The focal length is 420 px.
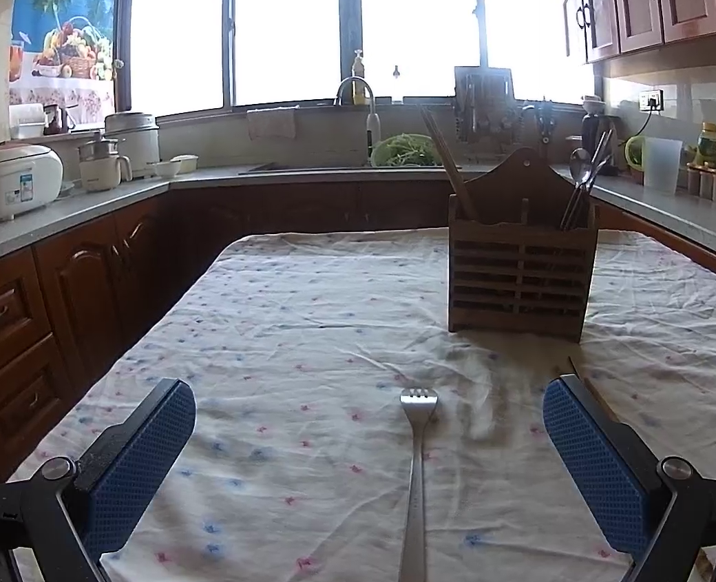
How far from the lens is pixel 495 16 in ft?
5.763

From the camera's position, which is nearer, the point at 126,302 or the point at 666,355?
the point at 666,355

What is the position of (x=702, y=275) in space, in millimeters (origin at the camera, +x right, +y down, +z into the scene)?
(540, -12, 505)

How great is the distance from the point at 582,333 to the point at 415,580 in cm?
32.5

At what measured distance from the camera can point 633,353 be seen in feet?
1.159

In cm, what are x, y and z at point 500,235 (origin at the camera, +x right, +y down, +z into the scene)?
(13.4, -5.1, 38.2)

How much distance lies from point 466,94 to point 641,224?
105.0cm

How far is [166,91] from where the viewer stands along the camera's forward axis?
2024 millimetres

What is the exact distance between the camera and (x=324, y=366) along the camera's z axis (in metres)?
0.375

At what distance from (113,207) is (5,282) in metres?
0.482

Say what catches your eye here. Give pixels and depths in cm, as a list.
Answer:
- cloth-covered desk [275,302]: 51.2 cm
- wooden utensil holder [519,263]: 38.6 cm

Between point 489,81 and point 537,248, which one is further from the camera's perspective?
point 489,81

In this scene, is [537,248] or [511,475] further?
[537,248]

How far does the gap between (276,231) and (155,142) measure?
2.627 ft

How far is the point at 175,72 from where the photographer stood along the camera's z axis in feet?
6.503

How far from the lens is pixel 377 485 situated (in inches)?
9.56

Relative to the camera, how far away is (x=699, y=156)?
3.311ft

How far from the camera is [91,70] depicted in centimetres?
167.8
